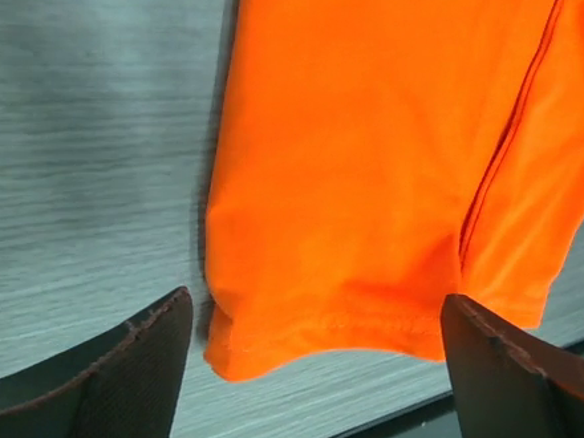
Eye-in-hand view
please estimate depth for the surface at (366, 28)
About 0.178 m.
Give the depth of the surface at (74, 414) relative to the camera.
About 0.078 m.
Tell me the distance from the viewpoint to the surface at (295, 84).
About 0.175 m.
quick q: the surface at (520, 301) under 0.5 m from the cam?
Yes.
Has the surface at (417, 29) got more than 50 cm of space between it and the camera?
No.
